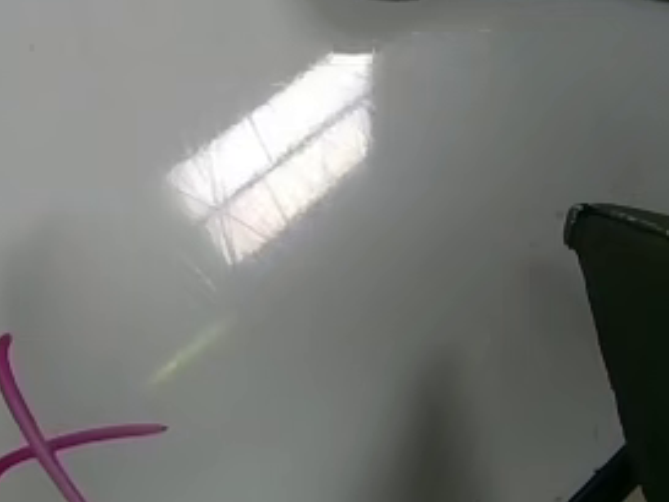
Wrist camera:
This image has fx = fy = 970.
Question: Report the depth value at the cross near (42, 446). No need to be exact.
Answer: 5 inches.

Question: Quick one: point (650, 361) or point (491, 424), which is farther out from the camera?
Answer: Point (491, 424).

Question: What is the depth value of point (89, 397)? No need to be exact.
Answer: 5 inches.

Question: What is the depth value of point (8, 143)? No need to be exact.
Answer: 5 inches.

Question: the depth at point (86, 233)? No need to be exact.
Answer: 5 inches.

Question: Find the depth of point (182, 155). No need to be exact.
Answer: 5 inches.

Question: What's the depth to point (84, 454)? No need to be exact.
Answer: 5 inches.

